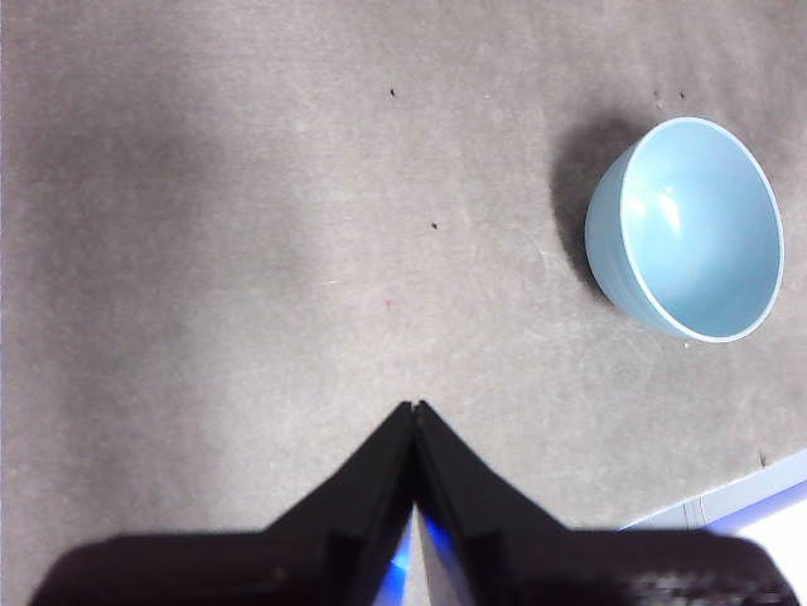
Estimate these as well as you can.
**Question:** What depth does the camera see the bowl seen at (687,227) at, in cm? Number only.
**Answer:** 36.1

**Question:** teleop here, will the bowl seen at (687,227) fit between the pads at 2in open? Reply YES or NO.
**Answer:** NO.

